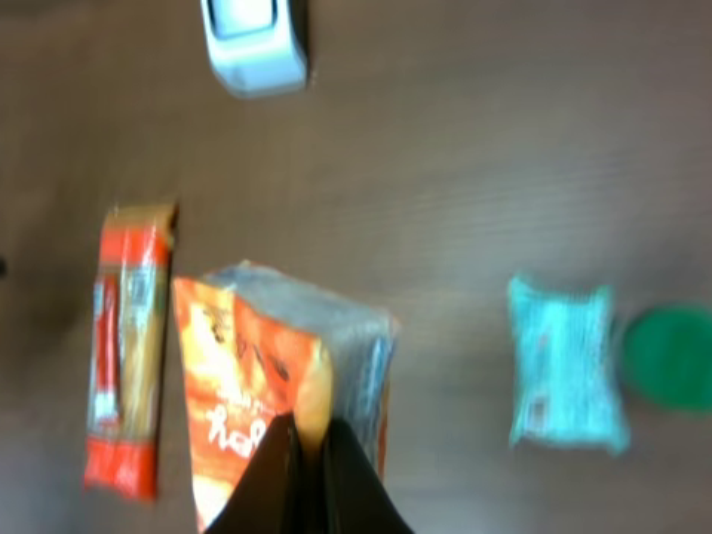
Question: Next: pixel (589, 325) or pixel (318, 113), which is closer to the camera?
Answer: Pixel (589, 325).

Question: Camera-to-pixel (88, 73) range? Give it in centimeters.
Answer: 59.1 cm.

Question: Give me the range from the camera to pixel (565, 386). Give it in centimeters.
Answer: 38.8 cm.

Question: I need to know: is pixel (236, 48) over 100 cm from the camera?
Answer: No.

Question: Distance, pixel (565, 386) to pixel (88, 73)? Give it in centimeters.
Answer: 64.7 cm.

Question: Estimate the camera's range to pixel (381, 111). Give it in centimeters.
Answer: 47.0 cm.

